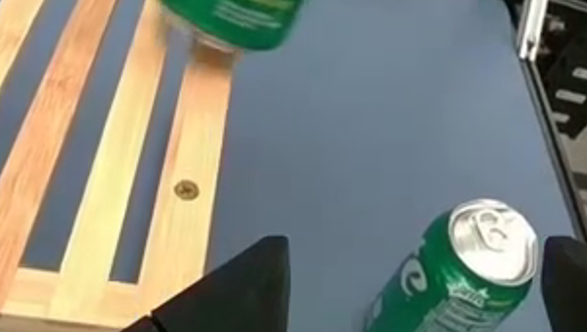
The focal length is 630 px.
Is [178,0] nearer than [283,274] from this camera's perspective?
No

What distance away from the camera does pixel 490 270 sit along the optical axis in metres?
0.324

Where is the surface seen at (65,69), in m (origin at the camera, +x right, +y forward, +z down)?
(-0.092, 0.265, -0.039)

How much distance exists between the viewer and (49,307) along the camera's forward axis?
0.210 m

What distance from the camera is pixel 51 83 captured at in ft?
0.853

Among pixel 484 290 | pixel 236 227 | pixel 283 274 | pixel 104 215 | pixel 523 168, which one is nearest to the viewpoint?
pixel 283 274

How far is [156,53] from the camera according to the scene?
0.936 ft

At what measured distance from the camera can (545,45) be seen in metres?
0.821

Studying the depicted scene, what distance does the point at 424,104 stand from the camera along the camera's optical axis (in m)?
0.600

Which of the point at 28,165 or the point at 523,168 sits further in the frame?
the point at 523,168

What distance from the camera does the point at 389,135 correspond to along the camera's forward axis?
1.832 ft

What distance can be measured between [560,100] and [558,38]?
12.2 centimetres

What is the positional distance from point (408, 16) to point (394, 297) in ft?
1.351

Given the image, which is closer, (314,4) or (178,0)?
(178,0)

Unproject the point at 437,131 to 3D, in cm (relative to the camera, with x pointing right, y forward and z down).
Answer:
(13.6, 57.9, -3.2)

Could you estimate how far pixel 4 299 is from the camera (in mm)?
208

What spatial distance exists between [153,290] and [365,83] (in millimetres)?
409

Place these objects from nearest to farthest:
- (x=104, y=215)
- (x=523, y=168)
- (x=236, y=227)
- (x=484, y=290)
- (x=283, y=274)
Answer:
1. (x=283, y=274)
2. (x=104, y=215)
3. (x=484, y=290)
4. (x=236, y=227)
5. (x=523, y=168)

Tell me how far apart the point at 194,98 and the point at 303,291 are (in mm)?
200

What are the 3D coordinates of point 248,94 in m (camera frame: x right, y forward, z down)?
(-0.036, 0.543, -0.061)

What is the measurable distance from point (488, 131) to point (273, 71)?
0.216m

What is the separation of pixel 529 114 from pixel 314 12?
9.77 inches

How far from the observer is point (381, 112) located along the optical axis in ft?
1.885
